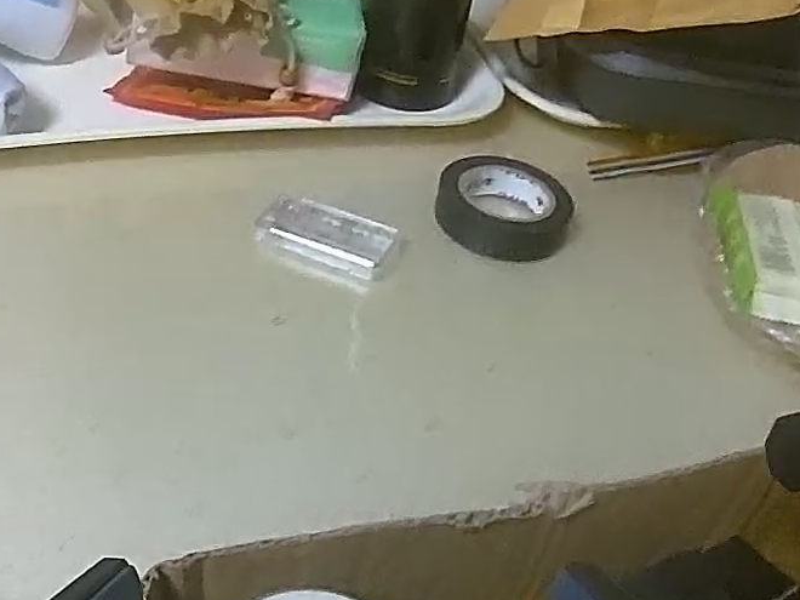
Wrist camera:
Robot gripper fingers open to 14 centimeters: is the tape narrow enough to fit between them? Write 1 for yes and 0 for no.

1

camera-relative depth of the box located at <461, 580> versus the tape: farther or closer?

Closer

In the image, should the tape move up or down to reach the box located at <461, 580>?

Down

